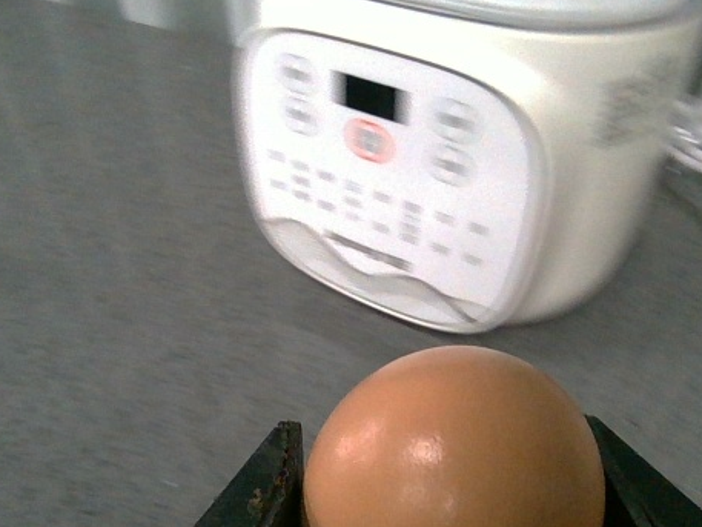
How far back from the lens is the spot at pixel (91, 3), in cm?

72.5

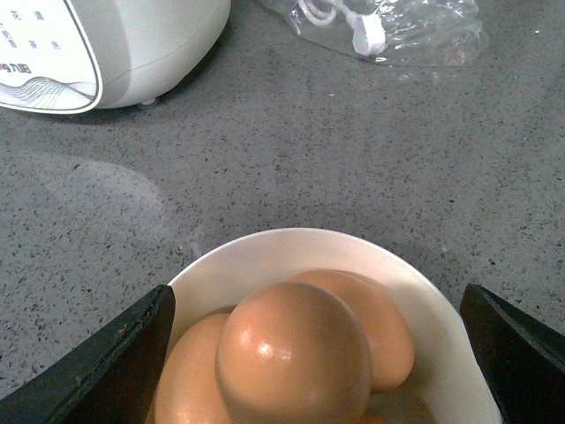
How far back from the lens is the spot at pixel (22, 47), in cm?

21.5

